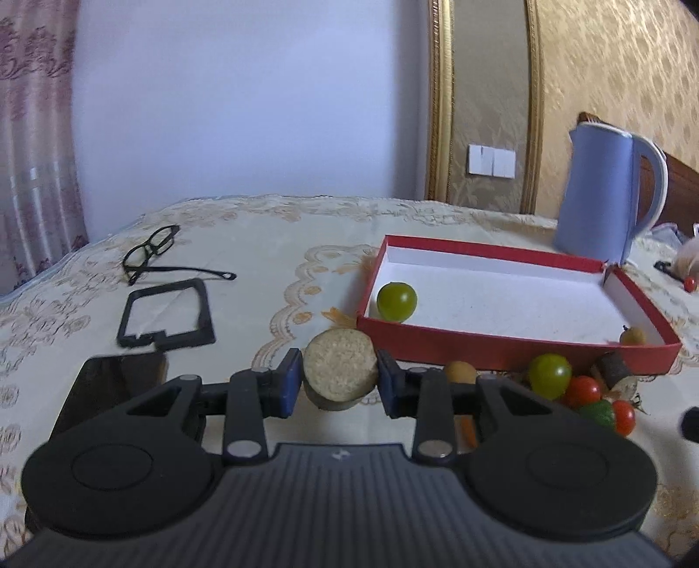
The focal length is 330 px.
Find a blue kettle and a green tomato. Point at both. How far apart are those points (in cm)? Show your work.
Blue kettle: pixel (598, 225), depth: about 39.6 cm
Green tomato: pixel (396, 300), depth: about 26.6 cm
Offset in the image plane: about 37.9 cm
Depth offset = 39.6 - 26.6 = 13.0 cm
Distance = sqrt(offset in the image plane^2 + depth offset^2) = sqrt(37.9^2 + 13.0^2) = 40.1 cm
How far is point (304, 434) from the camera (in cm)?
17.4
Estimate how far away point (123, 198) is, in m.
0.937
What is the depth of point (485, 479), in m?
0.049
